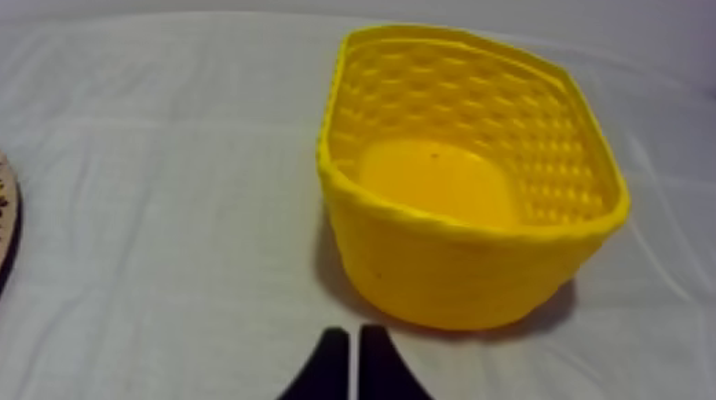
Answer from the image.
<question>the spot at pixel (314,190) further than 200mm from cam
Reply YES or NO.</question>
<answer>YES</answer>
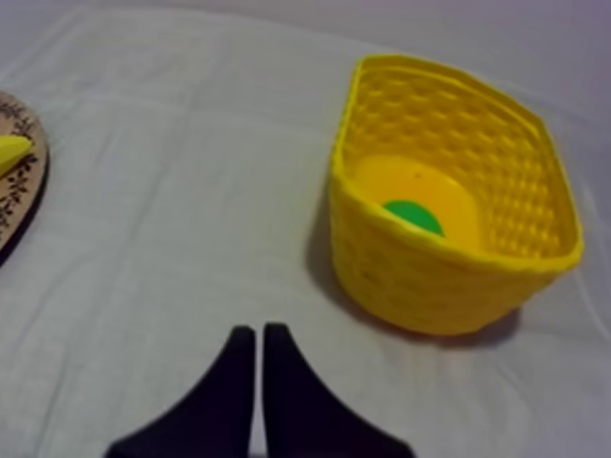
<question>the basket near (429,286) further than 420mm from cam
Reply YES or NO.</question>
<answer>NO</answer>
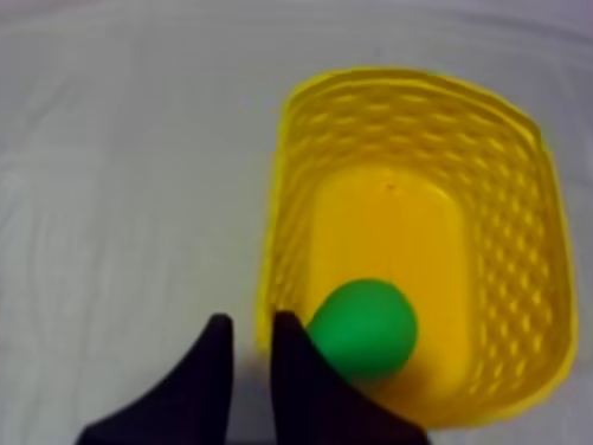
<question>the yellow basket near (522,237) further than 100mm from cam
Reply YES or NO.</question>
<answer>YES</answer>
